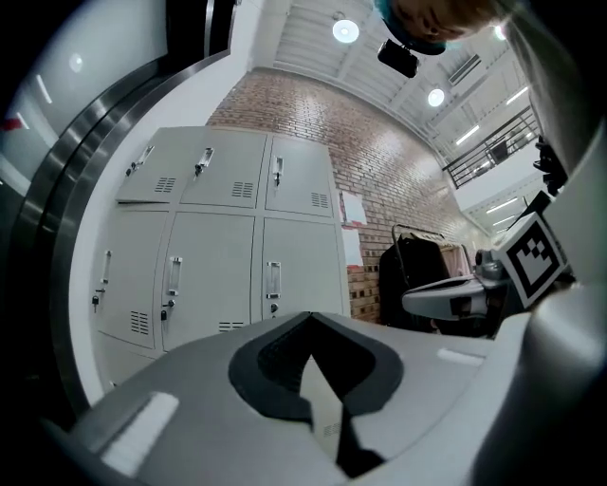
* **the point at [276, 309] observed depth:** 383 mm
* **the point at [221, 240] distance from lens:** 394 mm
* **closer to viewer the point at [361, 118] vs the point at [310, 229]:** the point at [310, 229]
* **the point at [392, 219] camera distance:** 1317 mm
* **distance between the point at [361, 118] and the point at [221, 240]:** 3058 mm
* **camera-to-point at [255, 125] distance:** 1193 mm
